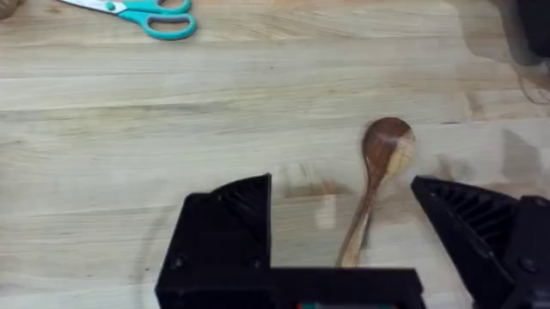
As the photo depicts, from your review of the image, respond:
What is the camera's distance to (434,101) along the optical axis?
0.453 meters

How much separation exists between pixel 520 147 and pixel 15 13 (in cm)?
73.6

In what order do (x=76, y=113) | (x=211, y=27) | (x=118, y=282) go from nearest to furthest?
1. (x=118, y=282)
2. (x=76, y=113)
3. (x=211, y=27)

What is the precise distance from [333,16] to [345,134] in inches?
7.13

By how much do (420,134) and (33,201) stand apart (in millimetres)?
518

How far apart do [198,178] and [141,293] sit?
15.5 cm

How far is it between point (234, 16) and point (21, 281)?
1.433 ft

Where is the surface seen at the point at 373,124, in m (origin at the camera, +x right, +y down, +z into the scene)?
(0.137, -0.045, 0.425)

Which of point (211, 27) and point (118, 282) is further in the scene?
point (211, 27)

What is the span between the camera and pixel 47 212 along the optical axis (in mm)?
388

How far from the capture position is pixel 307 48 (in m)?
0.454

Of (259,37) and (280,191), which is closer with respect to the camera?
(280,191)

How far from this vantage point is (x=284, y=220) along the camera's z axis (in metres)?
0.407

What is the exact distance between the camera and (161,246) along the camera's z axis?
390 mm

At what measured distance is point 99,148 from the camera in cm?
40.7

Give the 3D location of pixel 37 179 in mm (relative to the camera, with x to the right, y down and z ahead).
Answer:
(-297, 28, 395)

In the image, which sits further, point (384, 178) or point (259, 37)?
point (259, 37)

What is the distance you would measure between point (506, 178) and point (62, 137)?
605mm

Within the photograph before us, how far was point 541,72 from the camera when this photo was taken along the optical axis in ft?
1.557

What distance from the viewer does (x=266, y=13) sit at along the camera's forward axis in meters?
0.460

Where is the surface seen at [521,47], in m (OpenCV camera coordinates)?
(0.382, -0.169, 0.480)

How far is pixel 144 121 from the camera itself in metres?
0.418

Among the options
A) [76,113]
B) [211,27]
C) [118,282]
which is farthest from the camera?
[211,27]
